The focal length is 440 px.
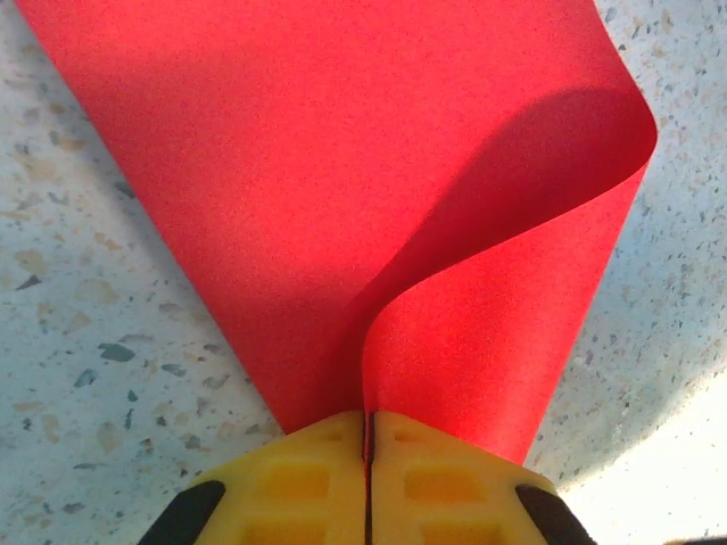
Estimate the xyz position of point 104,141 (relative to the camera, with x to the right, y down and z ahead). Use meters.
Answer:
(-0.037, -0.019, 0.063)

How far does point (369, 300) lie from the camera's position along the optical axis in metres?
0.087

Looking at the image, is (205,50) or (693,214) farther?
(693,214)

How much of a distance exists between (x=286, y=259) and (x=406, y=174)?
1.12 inches

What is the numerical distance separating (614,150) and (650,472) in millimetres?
113

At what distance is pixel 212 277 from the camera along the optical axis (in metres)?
0.073

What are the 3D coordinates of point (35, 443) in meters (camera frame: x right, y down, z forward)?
(-0.052, 0.027, 0.069)

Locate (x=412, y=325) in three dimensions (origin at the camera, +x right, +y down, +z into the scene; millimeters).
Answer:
(10, 11, 92)

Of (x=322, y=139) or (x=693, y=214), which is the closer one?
(x=322, y=139)

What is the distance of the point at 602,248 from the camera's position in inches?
4.44

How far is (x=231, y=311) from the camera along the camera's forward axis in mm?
76

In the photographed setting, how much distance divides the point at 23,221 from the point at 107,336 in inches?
0.81

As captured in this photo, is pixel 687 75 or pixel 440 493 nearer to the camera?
pixel 440 493

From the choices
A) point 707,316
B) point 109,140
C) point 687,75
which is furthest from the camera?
point 707,316

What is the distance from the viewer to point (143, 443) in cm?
7.6

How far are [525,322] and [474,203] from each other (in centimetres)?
3.2

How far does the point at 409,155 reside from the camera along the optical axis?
0.277 ft

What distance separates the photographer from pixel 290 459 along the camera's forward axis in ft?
0.230

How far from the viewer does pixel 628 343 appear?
0.128 m

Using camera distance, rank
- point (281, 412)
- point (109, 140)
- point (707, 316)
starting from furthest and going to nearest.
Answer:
point (707, 316), point (281, 412), point (109, 140)

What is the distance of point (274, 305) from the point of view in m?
0.079
